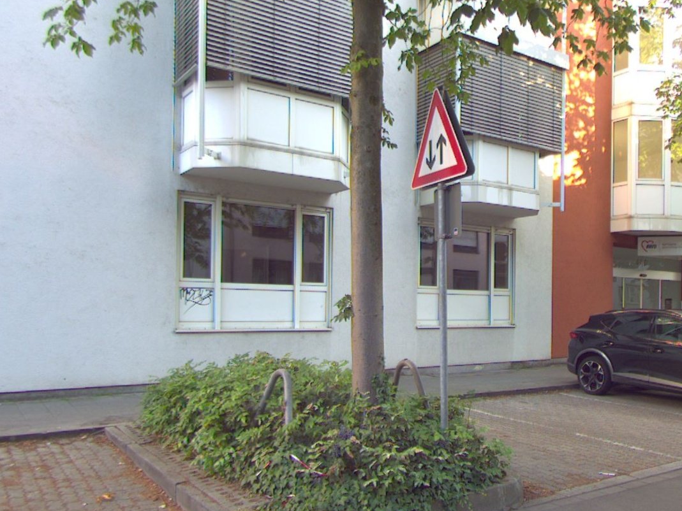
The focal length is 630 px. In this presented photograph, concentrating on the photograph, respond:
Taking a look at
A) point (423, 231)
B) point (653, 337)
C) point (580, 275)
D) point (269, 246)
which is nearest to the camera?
point (653, 337)

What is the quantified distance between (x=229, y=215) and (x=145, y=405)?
27.7 ft

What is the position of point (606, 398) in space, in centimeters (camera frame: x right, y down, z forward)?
(435, 224, 977)

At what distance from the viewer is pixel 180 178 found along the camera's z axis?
10.2m

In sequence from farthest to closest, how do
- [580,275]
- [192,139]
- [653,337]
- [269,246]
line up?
[580,275] → [269,246] → [653,337] → [192,139]

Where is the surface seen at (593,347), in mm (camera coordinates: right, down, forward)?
(4545, 1585, 10826)

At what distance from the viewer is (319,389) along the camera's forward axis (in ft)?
18.0

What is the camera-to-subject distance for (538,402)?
936 centimetres

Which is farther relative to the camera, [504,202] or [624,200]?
[624,200]

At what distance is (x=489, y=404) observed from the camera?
907 centimetres

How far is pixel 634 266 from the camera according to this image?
17.4 meters

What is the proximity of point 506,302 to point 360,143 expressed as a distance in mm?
9674

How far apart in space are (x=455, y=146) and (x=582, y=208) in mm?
12091

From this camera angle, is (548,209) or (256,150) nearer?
(256,150)

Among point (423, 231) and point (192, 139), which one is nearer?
point (192, 139)

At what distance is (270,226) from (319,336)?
3755 millimetres

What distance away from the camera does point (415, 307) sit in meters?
12.6

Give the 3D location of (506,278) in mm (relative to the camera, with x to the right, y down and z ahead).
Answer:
(3754, 484, 13895)

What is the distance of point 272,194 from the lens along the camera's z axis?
11.0 metres

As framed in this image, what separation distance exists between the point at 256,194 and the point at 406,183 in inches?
231

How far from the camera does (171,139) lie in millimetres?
10279

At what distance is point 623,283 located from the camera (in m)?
20.3

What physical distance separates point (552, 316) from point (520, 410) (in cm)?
681
